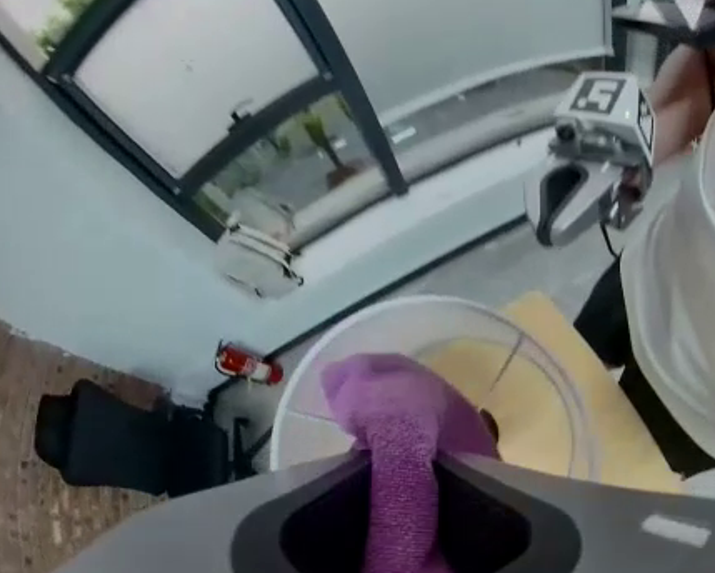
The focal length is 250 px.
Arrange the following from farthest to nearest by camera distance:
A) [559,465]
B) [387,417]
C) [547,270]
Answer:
[547,270] → [559,465] → [387,417]

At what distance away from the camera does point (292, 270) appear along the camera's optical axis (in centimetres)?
128.3

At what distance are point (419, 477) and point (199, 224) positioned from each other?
1432 mm

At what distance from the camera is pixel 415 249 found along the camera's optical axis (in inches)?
51.77

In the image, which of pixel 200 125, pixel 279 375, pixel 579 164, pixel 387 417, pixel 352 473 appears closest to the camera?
pixel 352 473

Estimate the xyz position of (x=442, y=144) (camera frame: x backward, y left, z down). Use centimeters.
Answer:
(-133.9, -46.2, -84.2)

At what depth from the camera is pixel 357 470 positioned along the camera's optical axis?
72mm

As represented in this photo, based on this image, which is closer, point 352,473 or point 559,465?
point 352,473

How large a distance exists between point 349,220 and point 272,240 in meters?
0.44

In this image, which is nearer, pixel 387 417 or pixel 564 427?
pixel 387 417

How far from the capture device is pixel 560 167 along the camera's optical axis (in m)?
0.20

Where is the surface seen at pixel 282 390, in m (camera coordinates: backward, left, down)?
(-1.535, 0.503, 0.660)

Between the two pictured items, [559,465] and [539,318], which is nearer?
[559,465]

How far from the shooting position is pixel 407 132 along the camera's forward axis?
49.42 inches

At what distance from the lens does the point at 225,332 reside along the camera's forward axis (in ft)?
4.57

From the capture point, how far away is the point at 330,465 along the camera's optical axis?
7.3 cm

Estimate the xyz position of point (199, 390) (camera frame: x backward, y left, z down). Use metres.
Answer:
(-1.748, 1.271, 0.768)

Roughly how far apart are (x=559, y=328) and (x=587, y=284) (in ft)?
3.30

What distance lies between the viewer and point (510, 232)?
4.440 feet

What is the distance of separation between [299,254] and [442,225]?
0.82m

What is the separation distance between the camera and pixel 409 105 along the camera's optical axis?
1103mm

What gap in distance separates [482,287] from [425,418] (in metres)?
1.33

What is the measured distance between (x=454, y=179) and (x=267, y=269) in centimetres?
105.8
